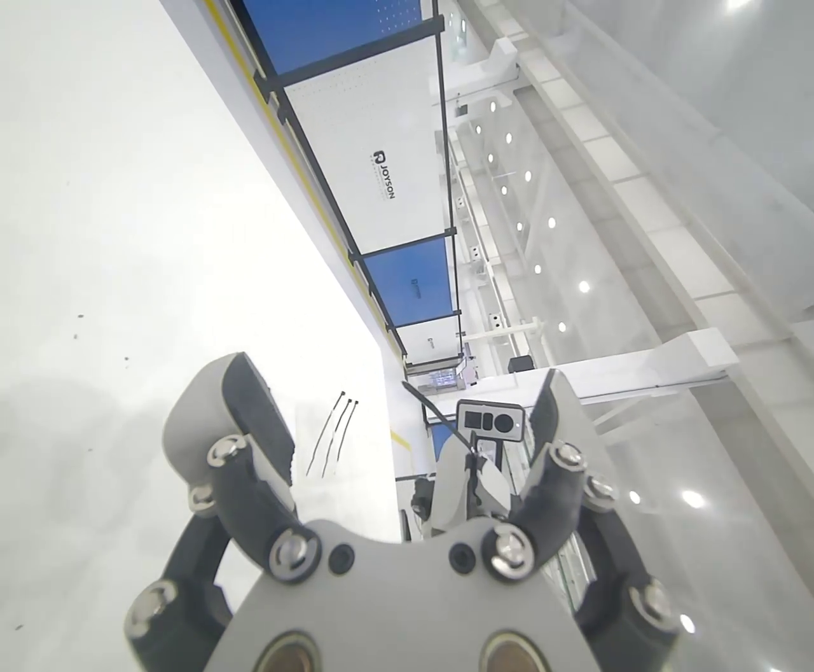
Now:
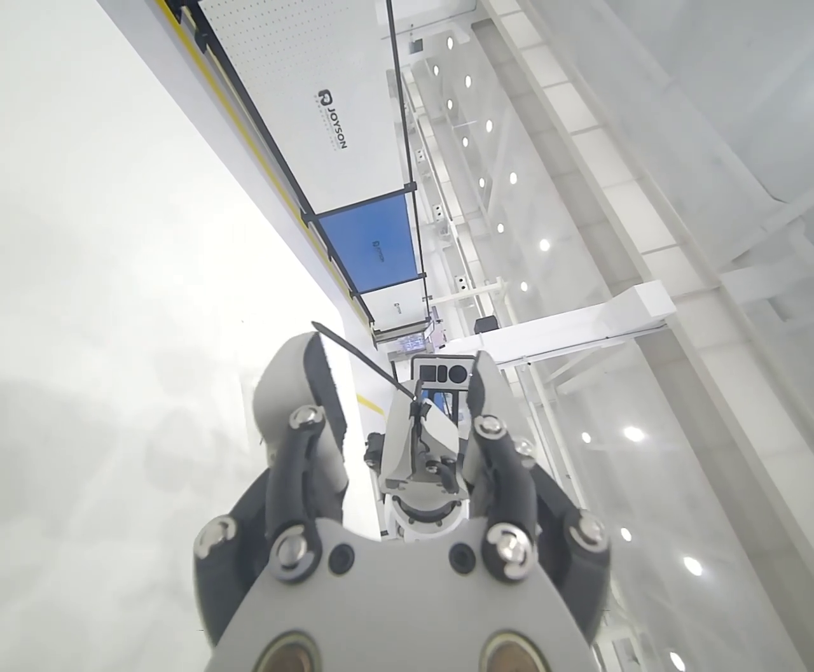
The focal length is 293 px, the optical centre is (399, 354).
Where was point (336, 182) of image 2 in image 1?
[382, 227]
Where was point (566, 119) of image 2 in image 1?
[607, 169]
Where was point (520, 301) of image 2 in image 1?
[558, 342]
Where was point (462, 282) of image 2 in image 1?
[496, 320]
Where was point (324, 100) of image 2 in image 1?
[378, 159]
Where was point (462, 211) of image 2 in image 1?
[499, 252]
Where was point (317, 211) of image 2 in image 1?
[362, 251]
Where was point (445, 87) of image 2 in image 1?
[486, 143]
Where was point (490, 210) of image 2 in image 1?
[527, 252]
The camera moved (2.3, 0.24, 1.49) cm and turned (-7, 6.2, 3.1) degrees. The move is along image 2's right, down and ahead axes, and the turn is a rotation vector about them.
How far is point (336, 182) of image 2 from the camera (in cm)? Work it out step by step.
Same point in image 1: (382, 227)
Lens distortion: small
With the camera's turn undone = (382, 227) rotated by (7, -6.2, -3.1) degrees = (339, 182)
Parallax in x = 339 - 336 = 3 px, too small to triangulate
Depth ≈ 201.3 cm
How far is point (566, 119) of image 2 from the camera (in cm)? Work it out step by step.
Same point in image 1: (607, 169)
Lens distortion: small
With the camera's turn undone = (607, 169) rotated by (7, -6.2, -3.1) degrees = (567, 119)
Parallax in x = 567 - 566 = 1 px, too small to triangulate
Depth ≈ 313.1 cm
